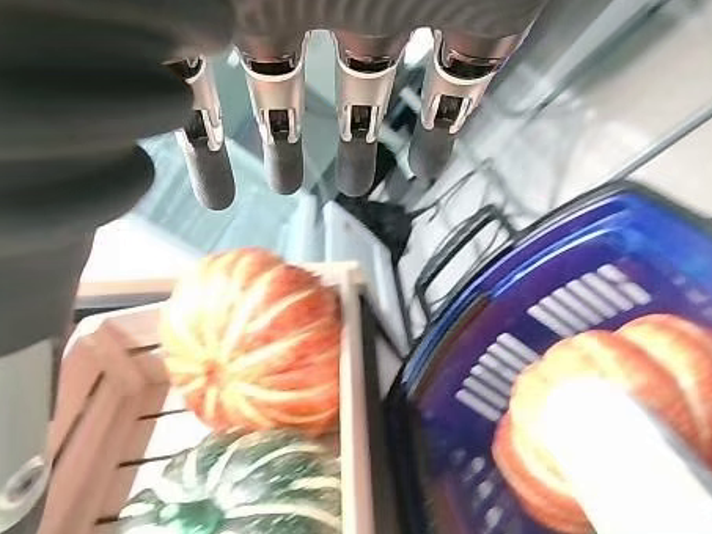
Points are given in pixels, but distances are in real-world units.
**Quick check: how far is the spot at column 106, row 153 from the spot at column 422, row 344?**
523 mm

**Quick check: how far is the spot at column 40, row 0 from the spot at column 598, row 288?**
562 mm

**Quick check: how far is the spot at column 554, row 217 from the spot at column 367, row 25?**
485 mm

